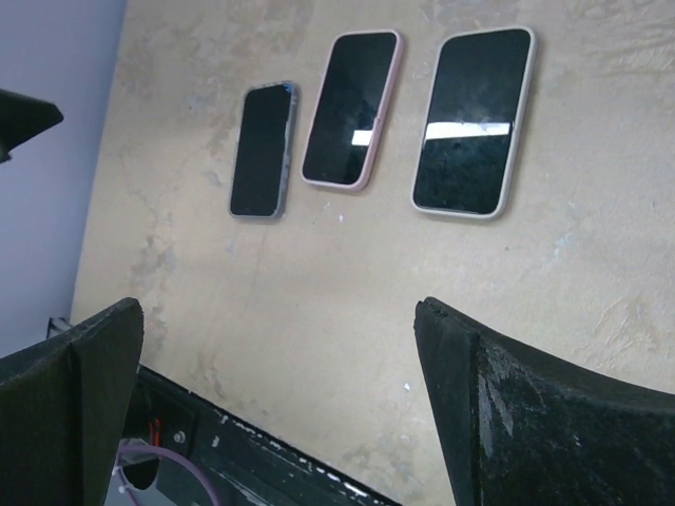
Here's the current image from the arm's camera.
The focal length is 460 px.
Horizontally, the pink-cased phone at (360, 183) is offset from the gripper to the right.
The approach depth from the fingertips to the pink-cased phone at (360, 183) is about 9.3 in.
